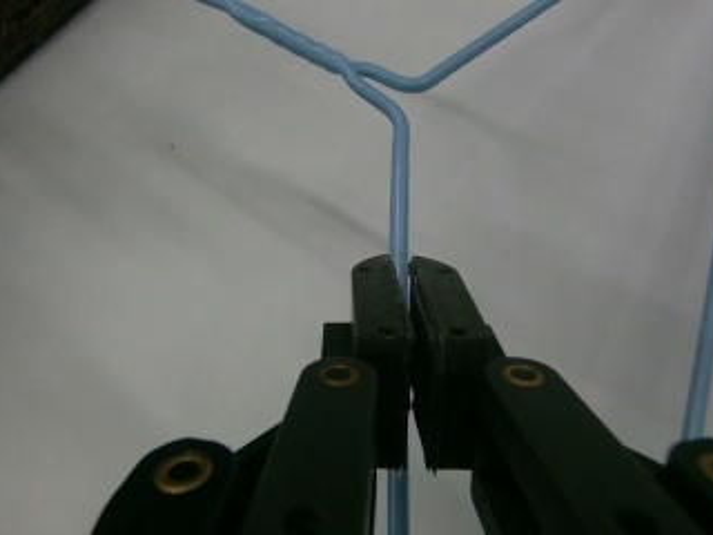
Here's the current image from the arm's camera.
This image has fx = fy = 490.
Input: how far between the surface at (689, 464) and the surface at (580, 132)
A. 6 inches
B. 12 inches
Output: A
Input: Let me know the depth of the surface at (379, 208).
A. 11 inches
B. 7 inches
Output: B
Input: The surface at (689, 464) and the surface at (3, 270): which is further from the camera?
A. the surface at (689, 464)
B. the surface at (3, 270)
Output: B
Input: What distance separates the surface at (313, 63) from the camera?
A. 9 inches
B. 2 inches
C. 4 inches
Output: A
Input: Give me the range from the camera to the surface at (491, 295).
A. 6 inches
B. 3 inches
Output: A
